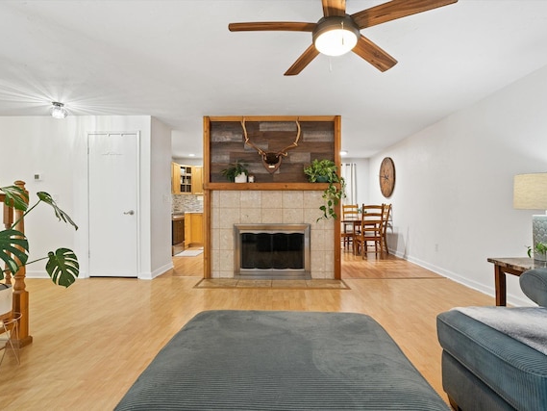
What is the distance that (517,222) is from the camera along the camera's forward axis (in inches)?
125

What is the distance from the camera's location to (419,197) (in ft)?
17.6

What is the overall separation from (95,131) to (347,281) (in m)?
4.18

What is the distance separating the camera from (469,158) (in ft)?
12.9

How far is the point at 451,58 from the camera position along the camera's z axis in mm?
2725

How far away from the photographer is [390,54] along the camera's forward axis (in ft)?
8.88

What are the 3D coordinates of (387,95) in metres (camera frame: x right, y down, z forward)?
(1.36, -1.31, 3.66)

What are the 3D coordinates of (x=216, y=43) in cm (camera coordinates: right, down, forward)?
(-46, -132, 251)

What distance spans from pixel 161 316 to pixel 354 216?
5.90 m

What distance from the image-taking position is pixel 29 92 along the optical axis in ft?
11.6

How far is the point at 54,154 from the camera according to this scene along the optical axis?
14.6 ft

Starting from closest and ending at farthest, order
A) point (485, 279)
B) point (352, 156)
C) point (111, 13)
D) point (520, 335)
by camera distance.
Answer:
point (520, 335)
point (111, 13)
point (485, 279)
point (352, 156)

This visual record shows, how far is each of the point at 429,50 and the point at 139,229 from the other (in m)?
4.06

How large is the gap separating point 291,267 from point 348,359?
3456 millimetres

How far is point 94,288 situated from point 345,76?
3.89 m

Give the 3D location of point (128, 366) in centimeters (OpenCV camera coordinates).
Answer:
(-94, 104, 199)

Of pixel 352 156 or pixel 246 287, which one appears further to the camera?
pixel 352 156

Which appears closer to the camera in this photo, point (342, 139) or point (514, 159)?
point (514, 159)

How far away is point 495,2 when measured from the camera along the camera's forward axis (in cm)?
200

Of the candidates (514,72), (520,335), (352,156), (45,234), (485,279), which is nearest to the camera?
(520,335)

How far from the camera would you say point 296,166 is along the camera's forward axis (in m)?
4.62

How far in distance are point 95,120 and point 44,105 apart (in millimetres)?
624

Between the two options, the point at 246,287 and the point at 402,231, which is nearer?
the point at 246,287
